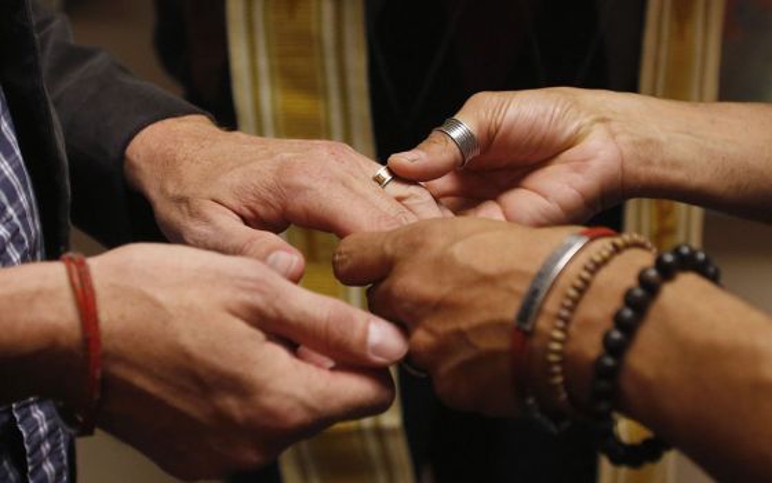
Guess how far the red cord bracelet seen at (88, 336) is from the lens. About 36.7 cm.
How far apart are the red cord bracelet seen at (88, 336) and the silver bangle bracelet seen at (535, 307) in real space, point to point? About 14.1 cm.
how far apart the silver ring seen at (461, 140) and the black beaded bracelet seen at (621, 347) About 16.7 cm.
how long the black beaded bracelet seen at (621, 347) in real life About 6.9 cm.
